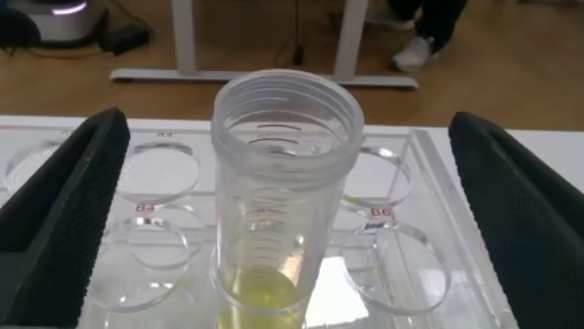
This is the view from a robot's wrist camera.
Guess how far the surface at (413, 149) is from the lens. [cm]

It's 16.3 cm away.

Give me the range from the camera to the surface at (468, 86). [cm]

I'd estimate 172.1 cm.

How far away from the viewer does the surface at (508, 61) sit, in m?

About 1.904 m.

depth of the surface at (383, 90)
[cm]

Roughly 165.8 cm.

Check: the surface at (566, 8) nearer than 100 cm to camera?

no

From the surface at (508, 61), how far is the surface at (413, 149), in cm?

Around 200.5 cm.

